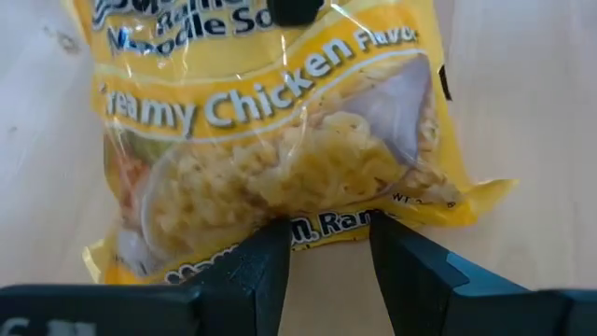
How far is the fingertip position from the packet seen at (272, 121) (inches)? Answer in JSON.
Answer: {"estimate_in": 2}
